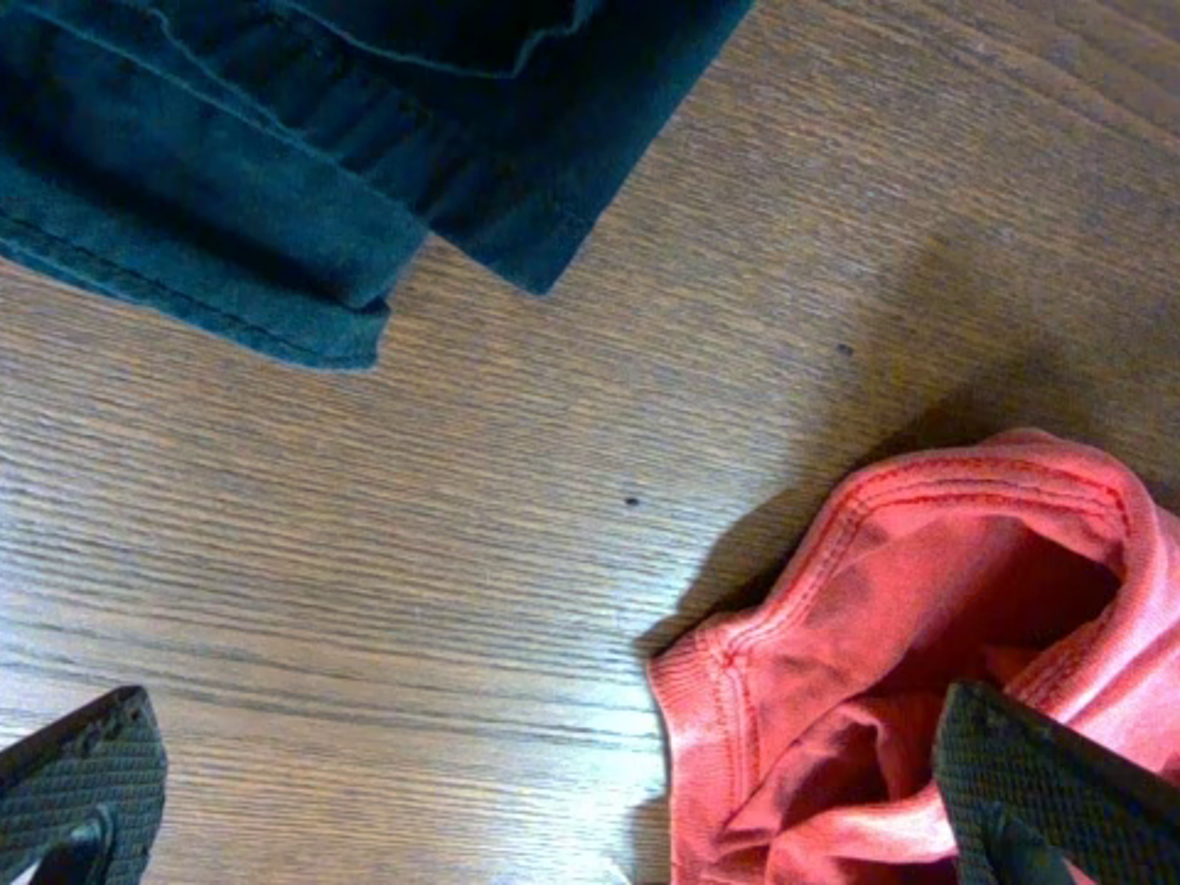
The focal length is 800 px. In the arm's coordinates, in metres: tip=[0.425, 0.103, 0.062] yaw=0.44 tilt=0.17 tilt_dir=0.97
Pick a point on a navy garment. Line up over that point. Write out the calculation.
Navy garment: at (212, 156)
Going straight down, the gripper lands at: (500, 485)
Gap right in the picture ≈ -0.038 m
Gap up in the picture ≈ 0.063 m
Picture right, in the arm's axes = (cos(yaw), sin(yaw)) = (cos(0.44), sin(0.44)) = (0.905, 0.426)
Picture up, in the arm's axes = (-sin(yaw), cos(yaw)) = (-0.426, 0.905)
Move = gap right × picture right + gap up × picture up = -0.038 × (0.905, 0.426) + 0.063 × (-0.426, 0.905) = (-0.061, 0.041) m
Target = tip + move = (0.425, 0.103) + (-0.061, 0.041) = (0.364, 0.144) m
Distance to move = √((-0.061)² + 0.041²) = 0.073 m
Lined up to begin with (within 0.02 m)? 0.073 ≥ 0.02, so no
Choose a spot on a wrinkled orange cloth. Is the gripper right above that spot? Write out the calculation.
Wrinkled orange cloth: at (999, 566)
Going straight down, the gripper lands at: (500, 485)
Gap right in the picture ≈ 0.105 m
Gap up in the picture ≈ -0.019 m
Picture right, in the arm's axes = (cos(yaw), sin(yaw)) = (cos(0.44), sin(0.44)) = (0.905, 0.426)
Picture up, in the arm's axes = (-sin(yaw), cos(yaw)) = (-0.426, 0.905)
Move = gap right × picture right + gap up × picture up = 0.105 × (0.905, 0.426) + (-0.019) × (-0.426, 0.905) = (0.103, 0.028) m
Target = tip + move = (0.425, 0.103) + (0.103, 0.028) = (0.528, 0.131) m
Distance to move = √(0.103² + 0.028²) = 0.107 m
Lined up (within 0.02 m)? 0.107 ≥ 0.02, so no
